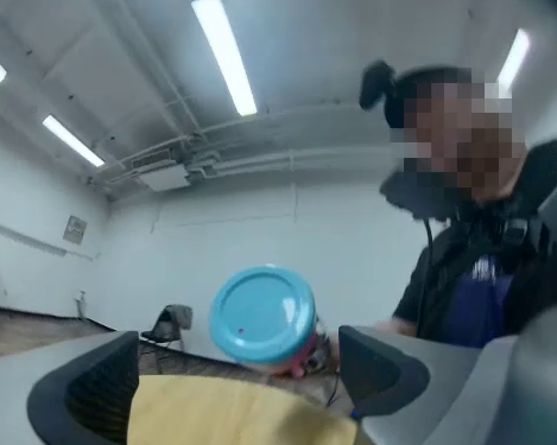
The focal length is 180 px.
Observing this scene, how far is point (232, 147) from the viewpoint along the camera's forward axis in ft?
11.675

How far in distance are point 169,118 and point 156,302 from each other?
3.650 meters

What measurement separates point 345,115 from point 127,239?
5684 mm

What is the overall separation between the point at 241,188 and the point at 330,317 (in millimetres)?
2953

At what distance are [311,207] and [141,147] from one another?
3972 mm

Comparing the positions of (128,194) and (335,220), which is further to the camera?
(128,194)

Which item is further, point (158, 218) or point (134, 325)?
point (158, 218)

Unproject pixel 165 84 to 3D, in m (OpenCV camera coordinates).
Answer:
(-1.772, -2.430, 2.305)

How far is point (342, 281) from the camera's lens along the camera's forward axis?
2.650 m

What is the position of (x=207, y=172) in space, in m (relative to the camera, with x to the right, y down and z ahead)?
(-1.454, -1.077, 3.515)

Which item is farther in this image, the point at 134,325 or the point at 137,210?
the point at 137,210

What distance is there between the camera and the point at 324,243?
2.961 metres

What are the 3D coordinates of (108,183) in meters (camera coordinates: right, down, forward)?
(-4.717, -1.286, 3.703)

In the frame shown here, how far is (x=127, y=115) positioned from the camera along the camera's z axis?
2.537 m

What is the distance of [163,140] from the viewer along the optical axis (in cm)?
328.4

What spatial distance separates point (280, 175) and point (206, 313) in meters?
3.063

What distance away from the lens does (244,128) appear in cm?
334.9

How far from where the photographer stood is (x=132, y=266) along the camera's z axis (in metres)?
3.246

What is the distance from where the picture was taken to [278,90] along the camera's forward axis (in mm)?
2766

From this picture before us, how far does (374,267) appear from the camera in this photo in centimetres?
266.7

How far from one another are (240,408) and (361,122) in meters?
4.114
